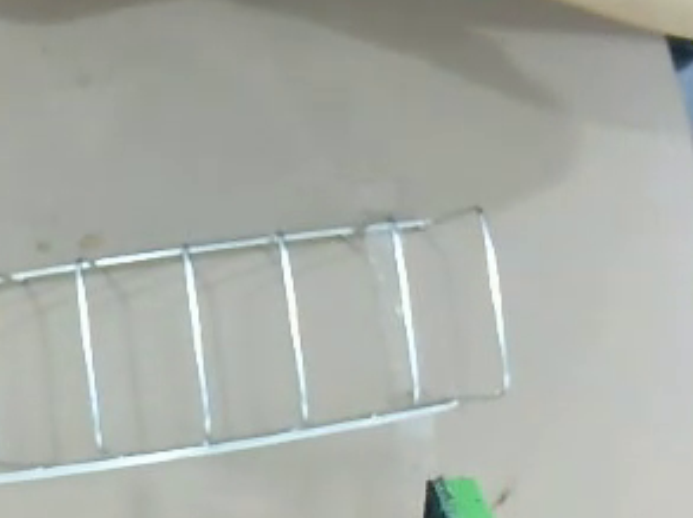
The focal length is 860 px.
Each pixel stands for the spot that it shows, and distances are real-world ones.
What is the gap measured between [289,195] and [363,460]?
0.127 metres

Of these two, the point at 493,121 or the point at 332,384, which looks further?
the point at 493,121

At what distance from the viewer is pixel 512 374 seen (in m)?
0.406

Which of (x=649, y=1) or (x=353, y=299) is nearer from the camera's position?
(x=649, y=1)

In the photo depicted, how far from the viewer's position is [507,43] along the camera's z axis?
0.430m

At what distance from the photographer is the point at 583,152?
42.9 cm

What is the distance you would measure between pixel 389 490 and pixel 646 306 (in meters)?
0.161

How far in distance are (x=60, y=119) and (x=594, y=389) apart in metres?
0.288

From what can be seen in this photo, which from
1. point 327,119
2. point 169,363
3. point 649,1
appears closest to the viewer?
point 649,1

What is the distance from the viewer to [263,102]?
0.405 meters

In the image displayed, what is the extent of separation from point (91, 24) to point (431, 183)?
18.1 centimetres

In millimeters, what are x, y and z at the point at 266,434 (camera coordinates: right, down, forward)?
(-35, 79, 383)

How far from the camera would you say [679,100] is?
44.4 cm

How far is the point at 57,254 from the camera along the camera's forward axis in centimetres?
37.9

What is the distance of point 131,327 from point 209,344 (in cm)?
3.6

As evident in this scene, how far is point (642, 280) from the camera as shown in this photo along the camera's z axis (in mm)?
425

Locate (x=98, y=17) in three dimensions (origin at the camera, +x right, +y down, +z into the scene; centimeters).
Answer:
(-11.8, -12.0, 39.8)

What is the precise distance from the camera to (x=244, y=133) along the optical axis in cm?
40.1

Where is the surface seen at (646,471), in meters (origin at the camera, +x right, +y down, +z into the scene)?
(0.155, 0.103, 0.411)

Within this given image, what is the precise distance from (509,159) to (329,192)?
0.092 m

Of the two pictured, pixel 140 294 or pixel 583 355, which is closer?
pixel 140 294

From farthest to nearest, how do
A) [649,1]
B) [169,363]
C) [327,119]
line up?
1. [327,119]
2. [169,363]
3. [649,1]

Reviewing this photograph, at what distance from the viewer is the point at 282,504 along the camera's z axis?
37.9cm
